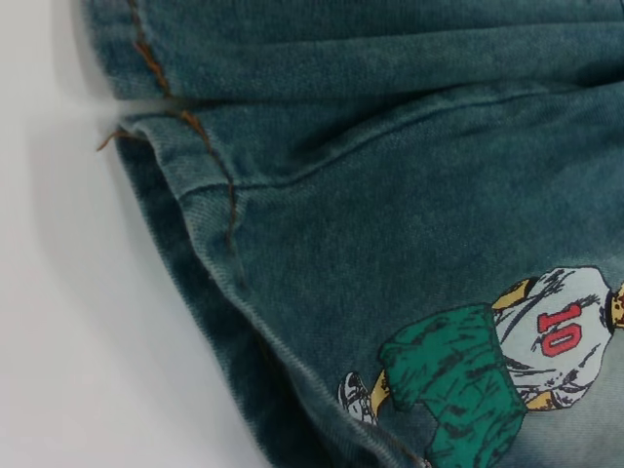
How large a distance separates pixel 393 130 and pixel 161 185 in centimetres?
7.3

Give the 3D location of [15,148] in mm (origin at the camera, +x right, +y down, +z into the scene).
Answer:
(-71, -22, 147)

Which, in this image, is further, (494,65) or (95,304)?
(494,65)

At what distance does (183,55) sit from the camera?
157mm

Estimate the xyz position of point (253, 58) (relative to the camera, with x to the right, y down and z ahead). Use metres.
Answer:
(-0.014, -0.049, 0.165)

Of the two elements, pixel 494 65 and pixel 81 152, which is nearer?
pixel 81 152

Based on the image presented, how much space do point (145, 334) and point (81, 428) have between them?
0.088 ft

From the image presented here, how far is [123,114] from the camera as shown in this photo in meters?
0.161

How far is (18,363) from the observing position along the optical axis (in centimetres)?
14.3

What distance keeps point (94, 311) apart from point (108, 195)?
3.0 centimetres

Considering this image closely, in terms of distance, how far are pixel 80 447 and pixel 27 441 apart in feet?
0.040

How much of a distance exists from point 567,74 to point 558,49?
11mm

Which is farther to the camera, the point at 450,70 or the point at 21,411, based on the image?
the point at 450,70

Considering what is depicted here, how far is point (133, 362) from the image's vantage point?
15.6 cm

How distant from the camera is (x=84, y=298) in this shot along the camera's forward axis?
0.152m

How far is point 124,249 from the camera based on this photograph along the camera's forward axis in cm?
15.8

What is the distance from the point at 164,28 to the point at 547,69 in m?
0.136

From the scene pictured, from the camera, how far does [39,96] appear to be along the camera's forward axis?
15.1 cm

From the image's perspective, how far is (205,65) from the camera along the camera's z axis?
6.24 inches

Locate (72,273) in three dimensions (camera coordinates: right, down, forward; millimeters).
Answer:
(-59, 9, 151)

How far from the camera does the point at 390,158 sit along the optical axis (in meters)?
0.185
